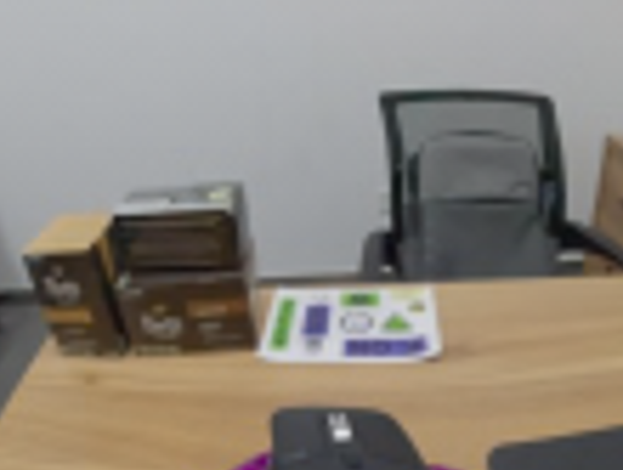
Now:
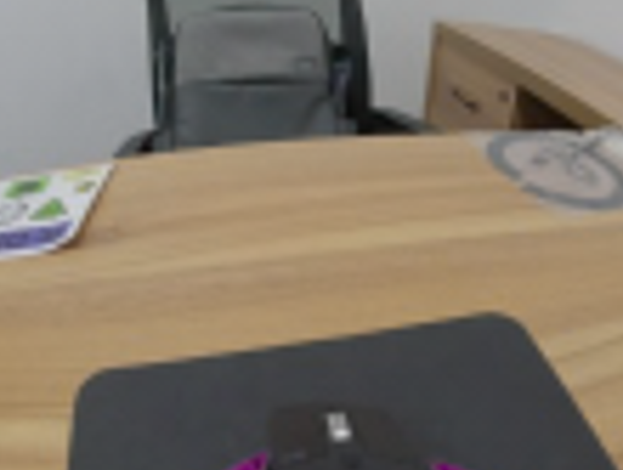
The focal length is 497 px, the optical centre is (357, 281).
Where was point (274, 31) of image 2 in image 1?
[498, 158]
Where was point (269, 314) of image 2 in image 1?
[582, 411]
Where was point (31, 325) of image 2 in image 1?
[431, 414]
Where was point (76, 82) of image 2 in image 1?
[277, 161]
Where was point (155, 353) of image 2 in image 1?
[526, 434]
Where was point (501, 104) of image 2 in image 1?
out of view
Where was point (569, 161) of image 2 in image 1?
out of view
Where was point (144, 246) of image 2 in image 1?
[489, 361]
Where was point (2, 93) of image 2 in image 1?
[202, 162]
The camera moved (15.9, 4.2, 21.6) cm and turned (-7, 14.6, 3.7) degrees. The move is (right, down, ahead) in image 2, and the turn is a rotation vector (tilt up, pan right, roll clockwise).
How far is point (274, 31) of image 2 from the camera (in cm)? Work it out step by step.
In image 1: (498, 158)
Lens distortion: too large to triangulate
Depth ~ 75.9 cm
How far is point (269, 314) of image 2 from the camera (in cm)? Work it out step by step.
In image 1: (582, 411)
Lens distortion: too large to triangulate
Depth ~ 28.5 cm
